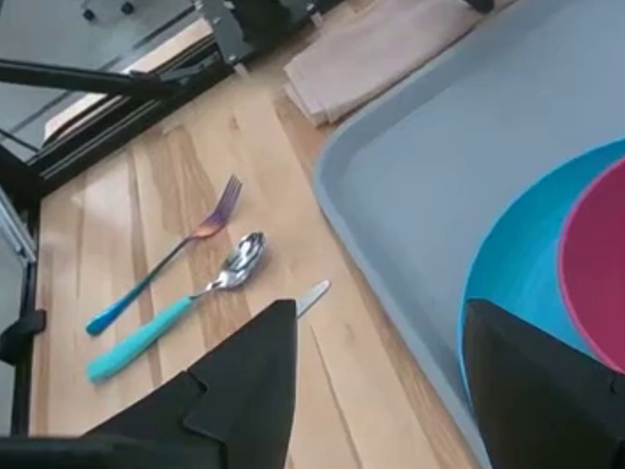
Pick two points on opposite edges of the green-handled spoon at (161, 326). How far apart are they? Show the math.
Real size ≈ 19.1 cm
Endpoints: (94, 381), (265, 242)
Size in the image = √((265 − 94)² + (381 − 242)²) = 220 px
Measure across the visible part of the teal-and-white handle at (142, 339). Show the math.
Real size ≈ 10.6 cm
Endpoints: (90, 377), (191, 305)
Size in the image = √((191 − 90)² + (377 − 305)²) = 124 px
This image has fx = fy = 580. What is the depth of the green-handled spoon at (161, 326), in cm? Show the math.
Depth = focal length × real size ÷ size in the image = 580 × 19.1 ÷ 220 = 50.4 cm
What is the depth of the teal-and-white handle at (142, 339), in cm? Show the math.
Depth = focal length × real size ÷ size in the image = 580 × 10.6 ÷ 124 = 49.6 cm
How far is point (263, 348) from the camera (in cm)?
8.2
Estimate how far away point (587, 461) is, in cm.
6.5
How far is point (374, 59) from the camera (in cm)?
60.0
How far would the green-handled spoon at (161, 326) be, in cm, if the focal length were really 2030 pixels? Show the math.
Depth = focal length × real size ÷ size in the image = 2030 × 19.1 ÷ 220 = 176.2 cm
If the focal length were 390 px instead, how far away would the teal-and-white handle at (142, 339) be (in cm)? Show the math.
Depth = focal length × real size ÷ size in the image = 390 × 10.6 ÷ 124 = 33.3 cm
